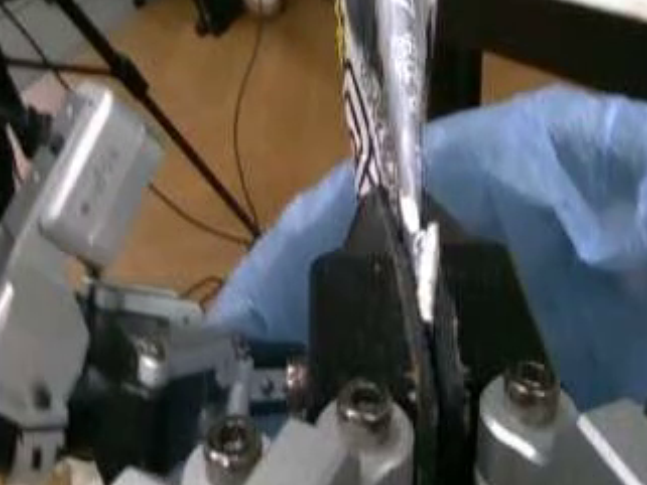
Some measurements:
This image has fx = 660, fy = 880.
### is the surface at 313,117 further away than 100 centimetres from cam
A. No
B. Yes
B.

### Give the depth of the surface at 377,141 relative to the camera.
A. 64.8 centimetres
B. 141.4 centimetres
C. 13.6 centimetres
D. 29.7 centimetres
C.

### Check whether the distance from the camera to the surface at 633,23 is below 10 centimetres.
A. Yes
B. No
B.

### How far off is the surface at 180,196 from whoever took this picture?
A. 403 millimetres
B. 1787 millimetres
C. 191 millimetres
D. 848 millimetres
B.

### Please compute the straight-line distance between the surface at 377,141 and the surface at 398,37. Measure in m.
0.017 metres

